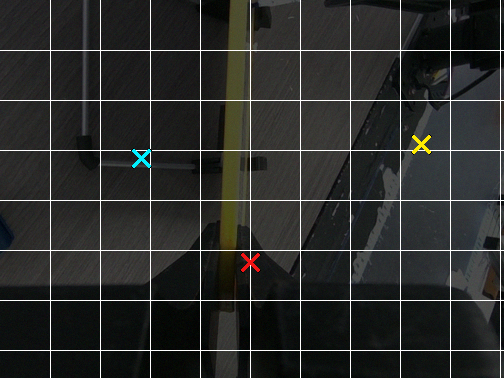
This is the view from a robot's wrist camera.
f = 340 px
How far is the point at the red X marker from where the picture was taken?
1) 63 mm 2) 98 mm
2
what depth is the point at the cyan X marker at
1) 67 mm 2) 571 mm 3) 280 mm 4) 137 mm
3
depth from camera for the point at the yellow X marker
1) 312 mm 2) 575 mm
2
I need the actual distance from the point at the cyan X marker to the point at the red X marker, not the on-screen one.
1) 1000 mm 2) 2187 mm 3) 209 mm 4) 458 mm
3
